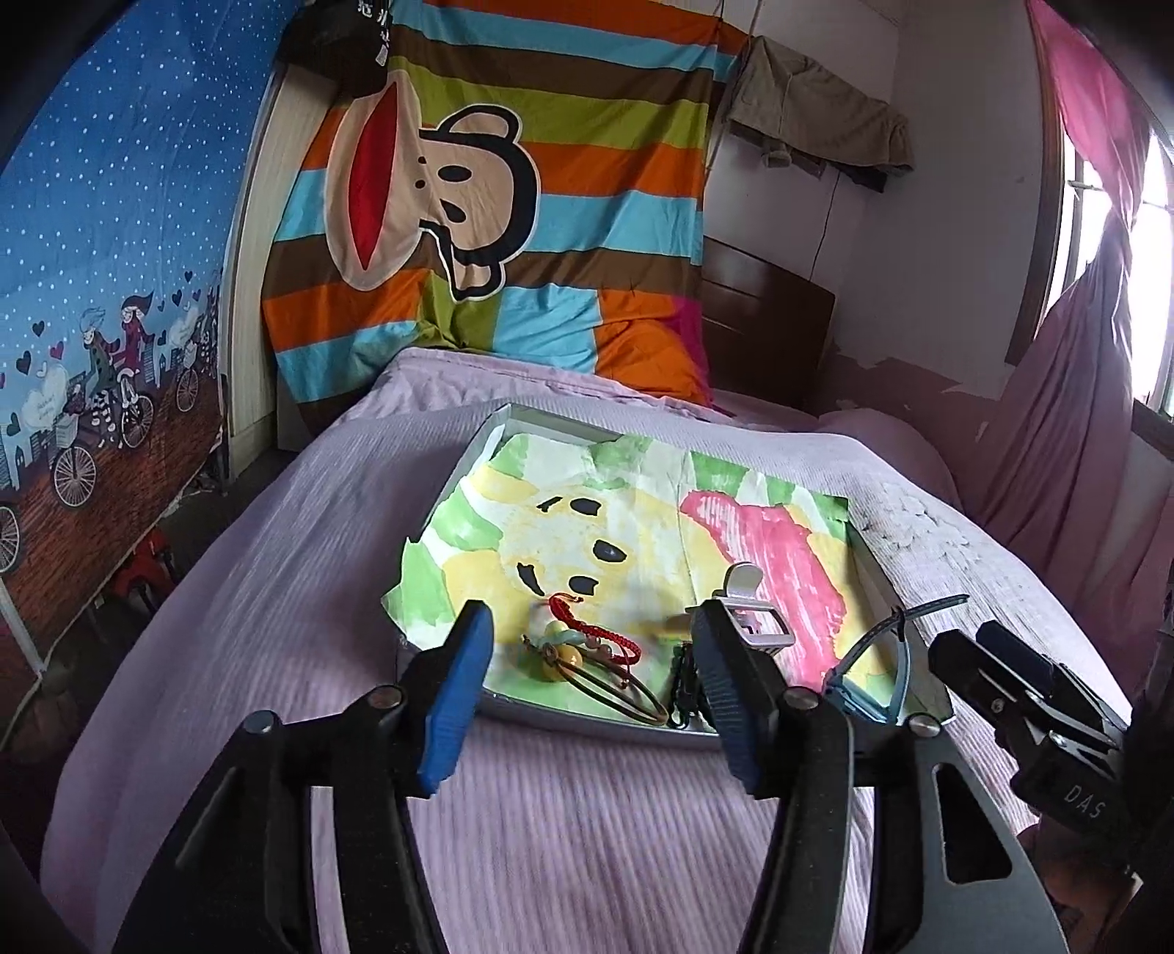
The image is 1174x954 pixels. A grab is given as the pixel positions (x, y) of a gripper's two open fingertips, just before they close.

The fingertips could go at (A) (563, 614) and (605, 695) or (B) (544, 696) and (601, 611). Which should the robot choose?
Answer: B

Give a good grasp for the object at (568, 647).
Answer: [[536, 677], [604, 619]]

